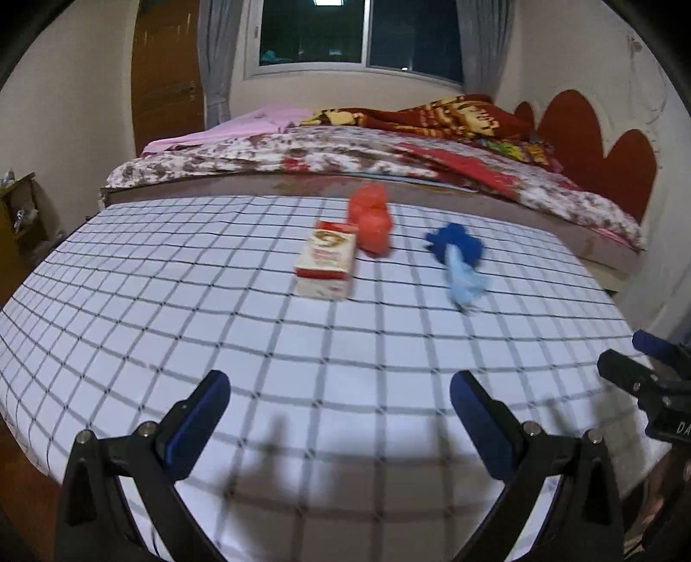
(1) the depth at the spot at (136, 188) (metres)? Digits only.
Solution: 0.513
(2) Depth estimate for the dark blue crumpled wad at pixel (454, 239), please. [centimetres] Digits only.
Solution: 29.2
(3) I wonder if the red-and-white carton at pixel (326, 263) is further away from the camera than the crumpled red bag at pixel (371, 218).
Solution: No.
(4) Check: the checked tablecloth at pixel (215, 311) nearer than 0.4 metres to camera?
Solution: Yes.
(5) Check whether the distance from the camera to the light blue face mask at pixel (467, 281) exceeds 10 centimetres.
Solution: Yes.
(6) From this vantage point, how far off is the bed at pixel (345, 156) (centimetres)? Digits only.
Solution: 50.0
